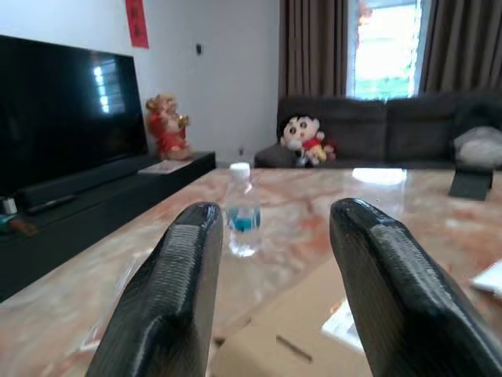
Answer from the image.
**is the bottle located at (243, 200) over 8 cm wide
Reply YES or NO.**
NO.

